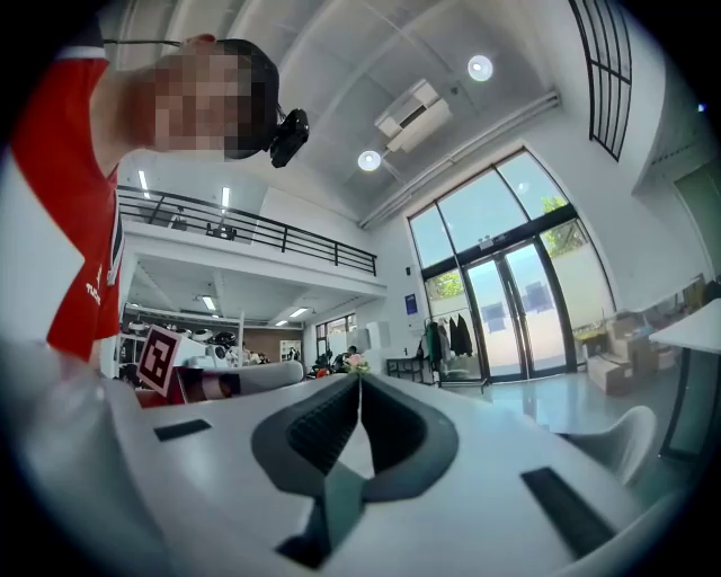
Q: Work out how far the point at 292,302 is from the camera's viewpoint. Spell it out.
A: Four hundred seventy-two centimetres
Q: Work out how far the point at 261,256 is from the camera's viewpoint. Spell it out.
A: Two hundred sixty-two centimetres
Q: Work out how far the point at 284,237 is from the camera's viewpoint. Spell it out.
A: Three hundred twenty-five centimetres
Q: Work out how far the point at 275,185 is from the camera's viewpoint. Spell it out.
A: Three hundred seventy-four centimetres
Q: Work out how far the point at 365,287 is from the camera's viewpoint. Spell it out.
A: Four hundred eight centimetres
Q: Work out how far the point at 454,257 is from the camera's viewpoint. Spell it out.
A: Three hundred forty-two centimetres
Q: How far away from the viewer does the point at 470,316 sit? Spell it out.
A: Three hundred one centimetres
